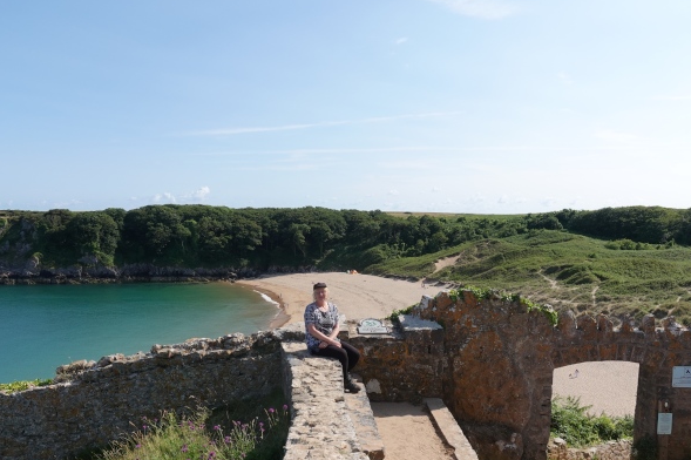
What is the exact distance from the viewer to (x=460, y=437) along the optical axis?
25.6 ft

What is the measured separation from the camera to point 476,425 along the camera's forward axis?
9.60 m

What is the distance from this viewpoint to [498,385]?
966cm

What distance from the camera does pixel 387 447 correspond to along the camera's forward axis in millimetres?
7372

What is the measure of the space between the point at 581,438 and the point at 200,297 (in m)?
43.4

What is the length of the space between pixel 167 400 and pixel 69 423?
66.2 inches

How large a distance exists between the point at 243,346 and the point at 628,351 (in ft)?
22.2

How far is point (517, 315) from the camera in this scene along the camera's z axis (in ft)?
32.0

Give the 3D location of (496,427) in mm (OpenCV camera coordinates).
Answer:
(2659, 3484, 9638)

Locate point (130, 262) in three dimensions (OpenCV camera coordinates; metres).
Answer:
(-26.63, 4.07, 68.17)

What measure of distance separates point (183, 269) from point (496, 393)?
62050 millimetres

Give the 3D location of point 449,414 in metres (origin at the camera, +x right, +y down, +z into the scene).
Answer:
(1.65, 2.93, 8.65)

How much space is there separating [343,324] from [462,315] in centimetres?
210

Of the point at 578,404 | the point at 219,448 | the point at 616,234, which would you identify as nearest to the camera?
the point at 219,448

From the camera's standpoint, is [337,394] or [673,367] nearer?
[337,394]

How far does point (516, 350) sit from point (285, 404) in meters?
4.70

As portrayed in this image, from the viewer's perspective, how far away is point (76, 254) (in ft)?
218

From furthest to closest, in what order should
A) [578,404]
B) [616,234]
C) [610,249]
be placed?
1. [616,234]
2. [610,249]
3. [578,404]

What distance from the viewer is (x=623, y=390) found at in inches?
804

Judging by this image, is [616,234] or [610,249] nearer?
[610,249]

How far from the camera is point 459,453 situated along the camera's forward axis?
7266 mm

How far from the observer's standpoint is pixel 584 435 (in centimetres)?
1316

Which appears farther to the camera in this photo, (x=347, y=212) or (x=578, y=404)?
(x=347, y=212)
